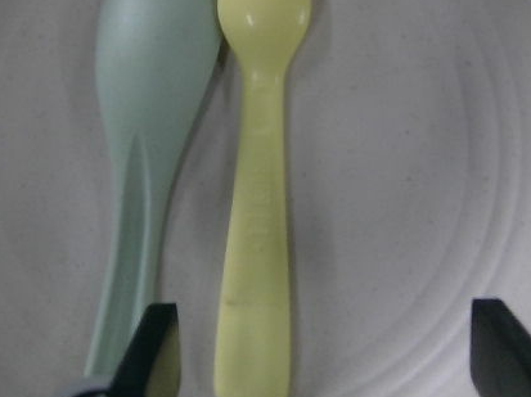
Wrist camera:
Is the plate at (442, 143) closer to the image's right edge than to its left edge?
Yes.
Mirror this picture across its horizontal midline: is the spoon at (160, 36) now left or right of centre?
Left.
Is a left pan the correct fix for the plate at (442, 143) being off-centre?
No.
